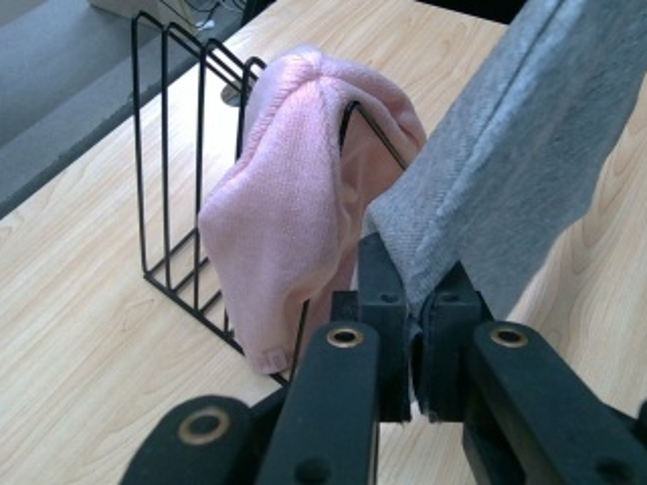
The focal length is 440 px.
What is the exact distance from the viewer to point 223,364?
0.323m

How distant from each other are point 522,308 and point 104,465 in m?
0.308

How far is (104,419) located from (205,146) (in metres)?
0.261

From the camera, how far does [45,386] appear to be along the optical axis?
33.2 cm

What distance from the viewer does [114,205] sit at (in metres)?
0.421

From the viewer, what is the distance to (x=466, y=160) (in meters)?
0.090

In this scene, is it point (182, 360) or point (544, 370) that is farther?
point (182, 360)

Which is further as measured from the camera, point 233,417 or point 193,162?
point 193,162

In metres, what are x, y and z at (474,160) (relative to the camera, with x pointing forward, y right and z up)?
(0.089, 0.031, 0.017)

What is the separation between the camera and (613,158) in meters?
0.380

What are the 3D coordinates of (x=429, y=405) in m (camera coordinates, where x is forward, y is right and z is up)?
(0.083, 0.020, -0.031)

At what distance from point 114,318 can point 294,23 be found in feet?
1.354

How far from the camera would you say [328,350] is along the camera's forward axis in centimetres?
6.9

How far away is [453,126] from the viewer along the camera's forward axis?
0.095 metres

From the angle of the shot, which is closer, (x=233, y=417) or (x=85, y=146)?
(x=233, y=417)

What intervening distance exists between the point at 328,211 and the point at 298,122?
38 millimetres

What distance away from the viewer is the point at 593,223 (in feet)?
1.137

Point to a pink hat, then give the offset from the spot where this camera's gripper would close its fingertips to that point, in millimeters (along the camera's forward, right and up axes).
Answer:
(302,213), offset (76, -27, 20)
